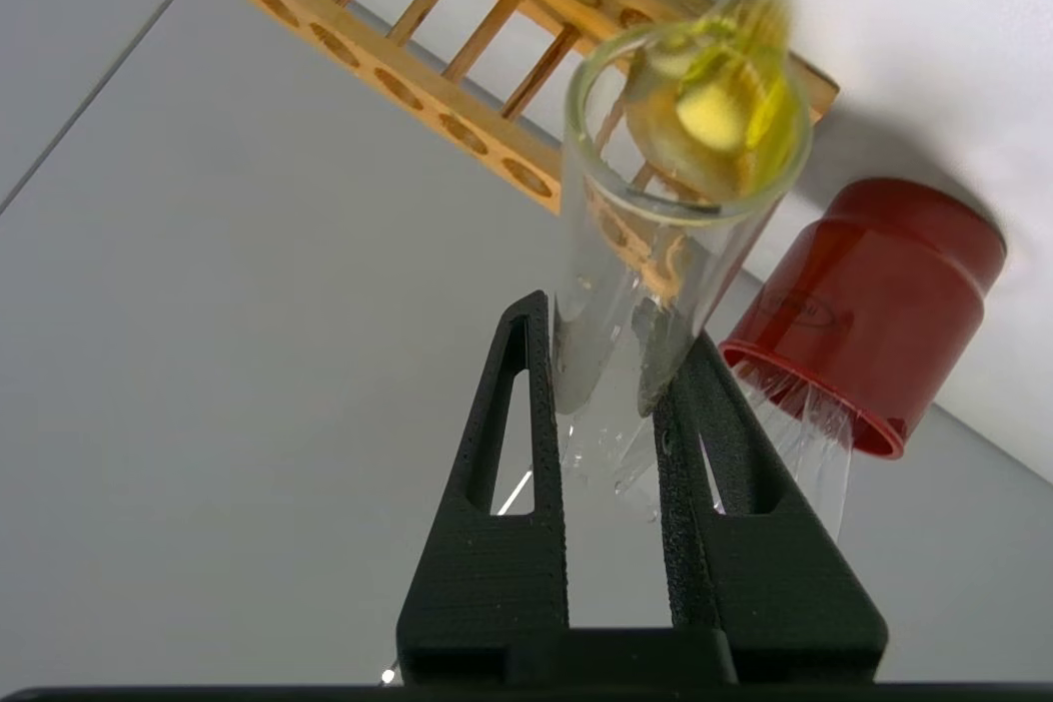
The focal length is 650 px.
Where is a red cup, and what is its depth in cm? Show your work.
Pixel: (859, 321)
Edges: (790, 248), (958, 357)
Size in the image = √((958 − 790)² + (357 − 248)²) = 200 px
True size ≈ 7.5 cm
Depth = focal length × true size / size in the image = 650 × 7.5 / 200 = 24.4 cm
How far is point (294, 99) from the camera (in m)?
0.444
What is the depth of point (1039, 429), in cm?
37.5
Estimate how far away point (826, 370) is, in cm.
23.1
